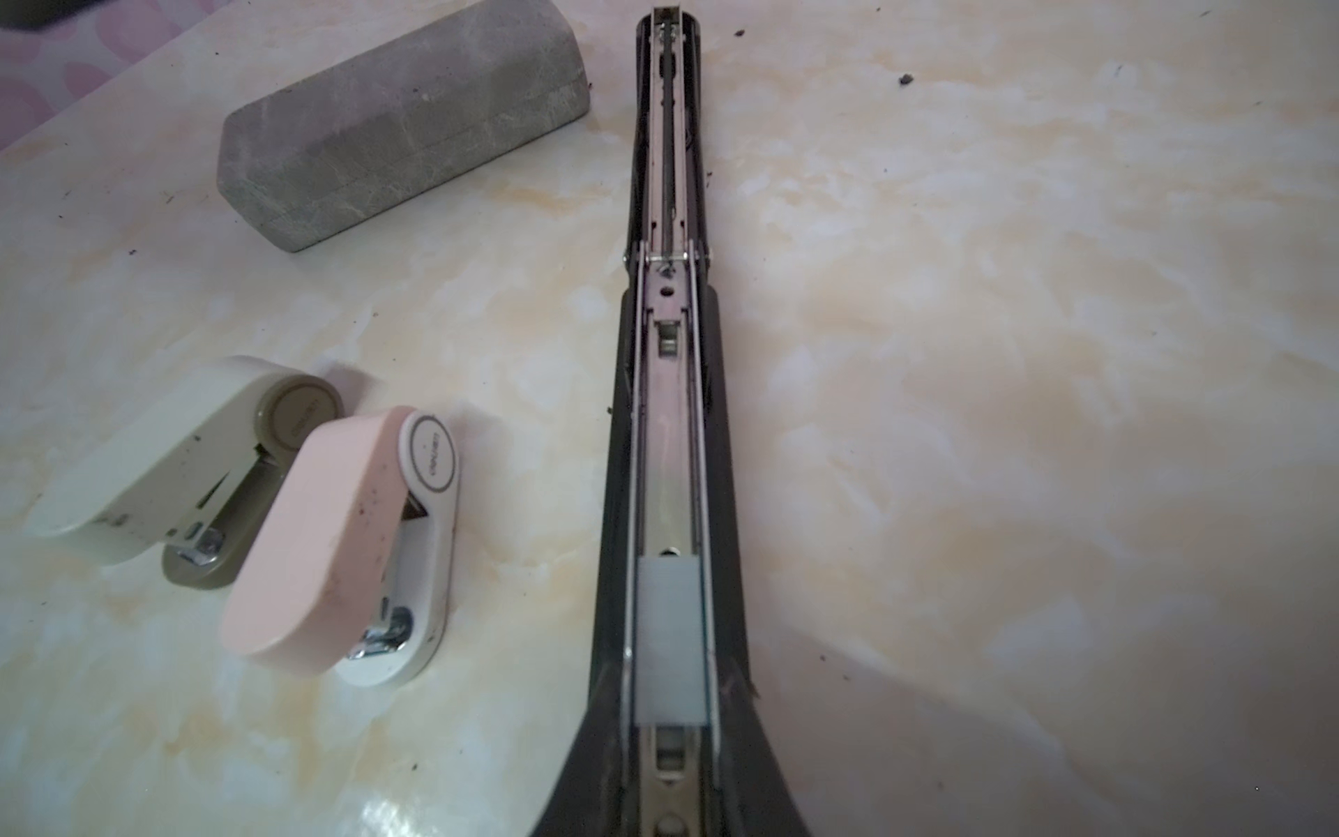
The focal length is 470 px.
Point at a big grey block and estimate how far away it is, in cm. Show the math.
Position in the image: (405, 123)
Endpoints: (226, 199), (576, 39)
Apparent size = √((576 − 226)² + (199 − 39)²) = 385 px
Actual size ≈ 15.7 cm
Distance = focal length × actual size / apparent size = 470 × 15.7 / 385 = 19.2 cm
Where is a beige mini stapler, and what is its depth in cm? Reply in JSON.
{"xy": [182, 464], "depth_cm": 12.6}
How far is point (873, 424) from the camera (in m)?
0.13
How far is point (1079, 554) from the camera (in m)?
0.11
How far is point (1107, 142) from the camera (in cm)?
16.3
